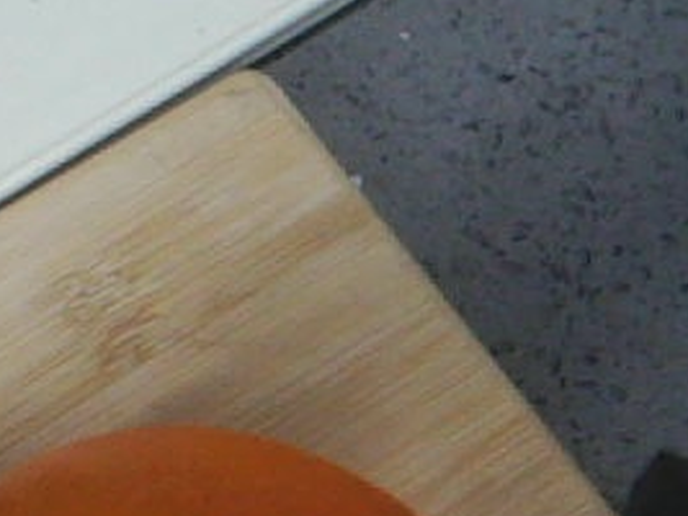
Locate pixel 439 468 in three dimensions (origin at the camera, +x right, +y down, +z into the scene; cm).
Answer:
(1.4, 3.0, 18.3)

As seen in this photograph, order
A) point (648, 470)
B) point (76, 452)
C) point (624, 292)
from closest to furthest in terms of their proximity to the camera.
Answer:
point (648, 470)
point (76, 452)
point (624, 292)

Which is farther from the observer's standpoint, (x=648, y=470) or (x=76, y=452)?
(x=76, y=452)

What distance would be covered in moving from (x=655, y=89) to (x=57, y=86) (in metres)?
0.104

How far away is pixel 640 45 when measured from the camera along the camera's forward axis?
22.9 centimetres

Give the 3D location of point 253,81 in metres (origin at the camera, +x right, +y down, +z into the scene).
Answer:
(-0.015, -0.029, 0.208)

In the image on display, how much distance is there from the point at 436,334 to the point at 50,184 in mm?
66

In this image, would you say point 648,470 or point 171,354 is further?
point 171,354

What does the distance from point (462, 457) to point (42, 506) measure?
75mm

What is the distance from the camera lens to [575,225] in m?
0.215

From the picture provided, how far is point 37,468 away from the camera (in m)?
0.136

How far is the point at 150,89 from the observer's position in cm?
21.1

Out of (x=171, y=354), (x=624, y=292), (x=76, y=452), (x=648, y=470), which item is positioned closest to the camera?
(x=648, y=470)

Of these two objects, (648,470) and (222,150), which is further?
(222,150)

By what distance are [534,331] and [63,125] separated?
8.6 centimetres

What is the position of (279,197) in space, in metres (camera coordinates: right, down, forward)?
(-0.010, -0.010, 0.200)

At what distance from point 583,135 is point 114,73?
0.267 feet

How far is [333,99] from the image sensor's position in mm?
223

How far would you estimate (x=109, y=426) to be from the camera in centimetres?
18.4

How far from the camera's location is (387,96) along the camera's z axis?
22.4cm

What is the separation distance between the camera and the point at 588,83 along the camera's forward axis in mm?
226

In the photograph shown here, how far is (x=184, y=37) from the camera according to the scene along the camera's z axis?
8.71 inches

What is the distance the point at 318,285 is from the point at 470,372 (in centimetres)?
2.7
